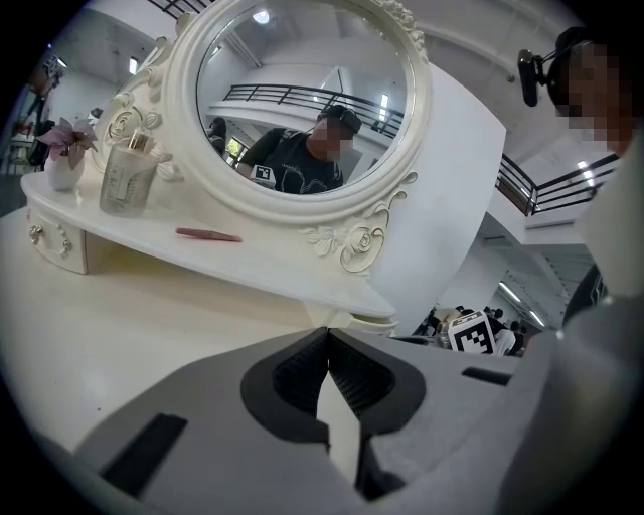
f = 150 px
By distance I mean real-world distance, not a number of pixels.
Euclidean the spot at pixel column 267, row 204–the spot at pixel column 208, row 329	200 mm.
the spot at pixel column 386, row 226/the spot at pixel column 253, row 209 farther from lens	The spot at pixel column 386, row 226.
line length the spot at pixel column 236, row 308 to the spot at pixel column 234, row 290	43 mm.
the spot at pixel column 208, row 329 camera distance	158 mm.
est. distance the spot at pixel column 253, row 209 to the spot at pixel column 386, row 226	308 mm.
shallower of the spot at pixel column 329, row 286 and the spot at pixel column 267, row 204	The spot at pixel column 267, row 204.
